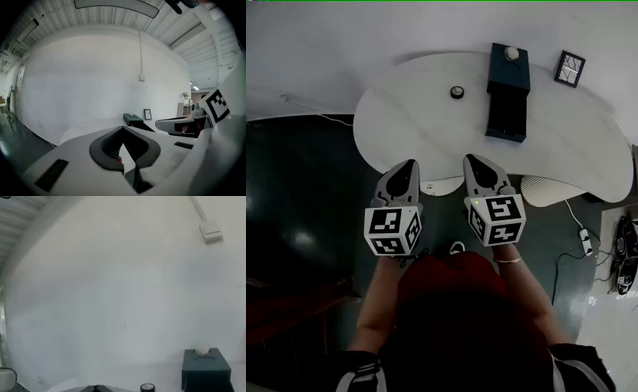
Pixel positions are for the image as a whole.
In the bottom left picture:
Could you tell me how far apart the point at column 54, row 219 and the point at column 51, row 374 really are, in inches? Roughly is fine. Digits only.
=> 57
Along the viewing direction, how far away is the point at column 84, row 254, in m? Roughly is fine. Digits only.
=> 0.83
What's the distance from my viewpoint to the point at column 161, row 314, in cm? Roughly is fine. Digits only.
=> 60
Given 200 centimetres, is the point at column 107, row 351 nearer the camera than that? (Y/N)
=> Y
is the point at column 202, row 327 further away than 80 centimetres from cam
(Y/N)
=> N
